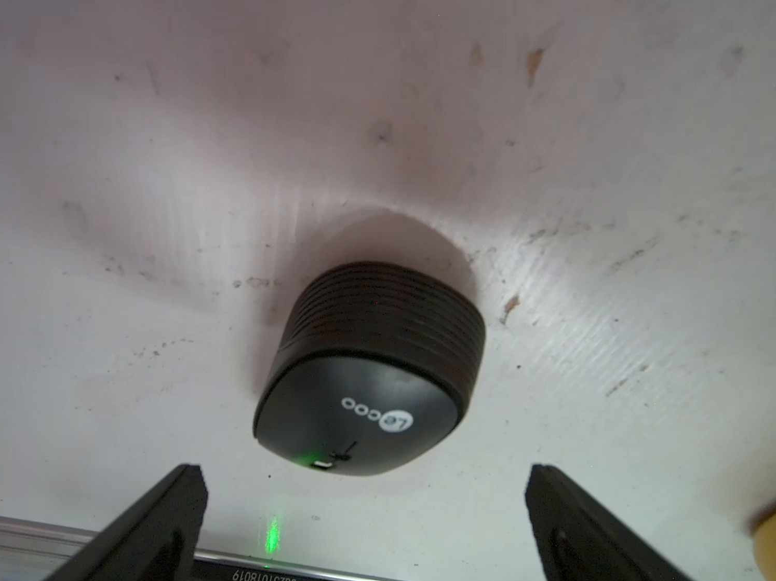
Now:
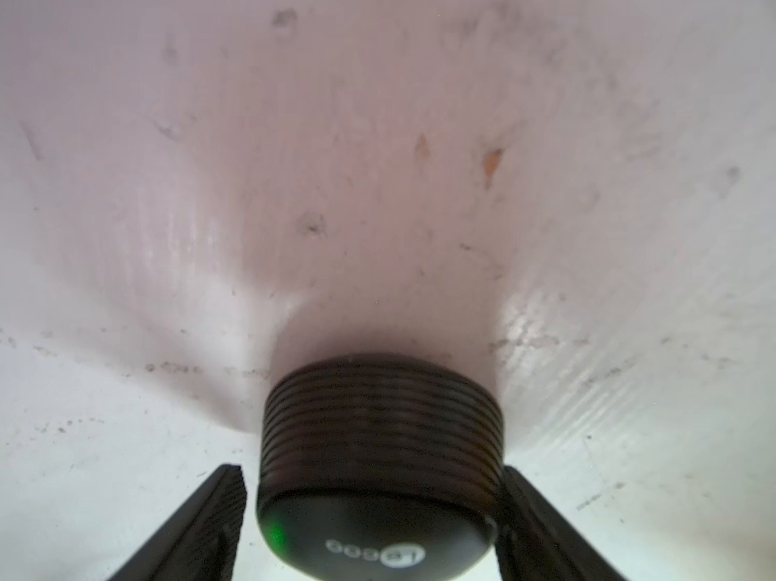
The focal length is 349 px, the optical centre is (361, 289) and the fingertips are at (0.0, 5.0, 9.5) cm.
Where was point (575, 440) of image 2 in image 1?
[604, 325]
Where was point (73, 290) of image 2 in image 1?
[176, 215]
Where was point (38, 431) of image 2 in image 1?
[135, 356]
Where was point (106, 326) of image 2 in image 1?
[202, 246]
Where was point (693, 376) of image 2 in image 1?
[707, 252]
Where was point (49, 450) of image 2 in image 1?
[143, 374]
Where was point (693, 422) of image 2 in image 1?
[708, 297]
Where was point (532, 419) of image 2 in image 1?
[566, 306]
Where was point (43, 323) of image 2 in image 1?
[148, 249]
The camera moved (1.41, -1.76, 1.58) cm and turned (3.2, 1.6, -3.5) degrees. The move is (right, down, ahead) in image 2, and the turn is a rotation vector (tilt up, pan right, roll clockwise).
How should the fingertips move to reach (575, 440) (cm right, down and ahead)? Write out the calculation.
Match in image 1: (604, 325)
Lens distortion: small, but non-square pixels can throw off triangulation
Estimated depth ≈ 9.6 cm
Right of the camera ≈ 5.9 cm
Down from the camera ≈ 3.9 cm
From the fingertips = (right, down, depth) - fingertips = (5.9, 3.9, 9.6) - (0.0, 5.0, 9.5) = (5.9, -1.1, 0.1) cm
Between the fingers? no
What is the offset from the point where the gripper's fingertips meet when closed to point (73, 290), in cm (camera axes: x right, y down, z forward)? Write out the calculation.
Match in image 1: (176, 215)
Lens distortion: small
With the camera's turn undone = (176, 215) rotated by (-3.2, -1.6, 3.5) degrees = (170, 223)
Parallax in x = 170 - 73 = 97 px
Pixels from centre = 170 - 361 = -191 px
Depth = (focal length * move right - pixels from centre * move ahead) / parallax = (349 * 1.41 - (-191) * 1.58) / 97 = (492.09 - (-301.78)) / 97 = 793.87 / 97 = 8.2 cm
Right of the camera = (x - centre x) * depth / focal length = (73 - 361) * 8.2 / 349 = -6.8 cm
Down from the camera = (y - centre y) * depth / focal length = (290 - 289) * 8.2 / 349 = 0.0 cm
From the fingertips = (right, down, depth) - fingertips = (-6.8, 0.0, 8.2) - (0.0, 5.0, 9.5) = (-6.8, -5.0, -1.3) cm
Between the fingers? no
